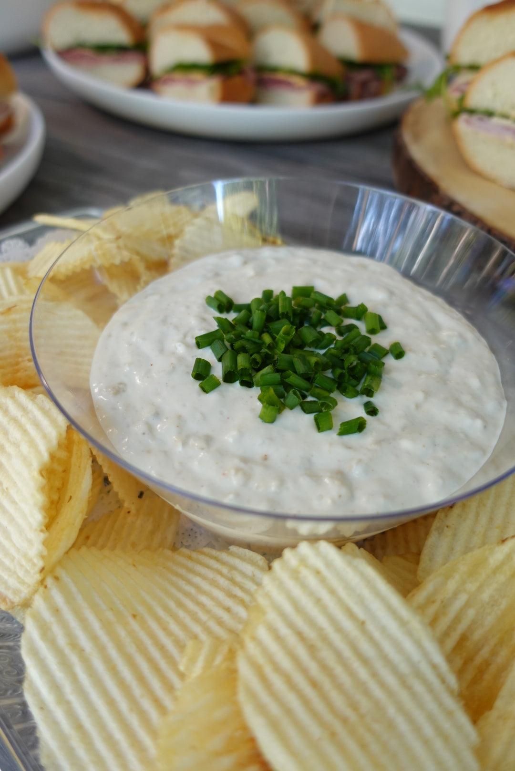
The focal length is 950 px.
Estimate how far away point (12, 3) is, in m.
0.834
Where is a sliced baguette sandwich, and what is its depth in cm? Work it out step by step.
Position in the image: (201, 64)
Opposite edges: (149, 56), (253, 72)
Size in the image = sqrt((253 - 149)^2 + (72 - 56)^2) = 105 px
Actual size: about 7.9 cm
Depth = focal length * actual size / size in the image = 950 * 7.9 / 105 = 71.5 cm
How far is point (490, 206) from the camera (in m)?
0.559
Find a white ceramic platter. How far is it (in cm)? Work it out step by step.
Position in the image: (255, 116)
Opposite edges: (70, 88), (431, 82)
Size in the image = sqrt((431 - 70)^2 + (88 - 82)^2) = 361 px
Actual size: about 27.2 cm
Depth = focal length * actual size / size in the image = 950 * 27.2 / 361 = 71.6 cm
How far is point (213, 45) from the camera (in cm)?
69.8
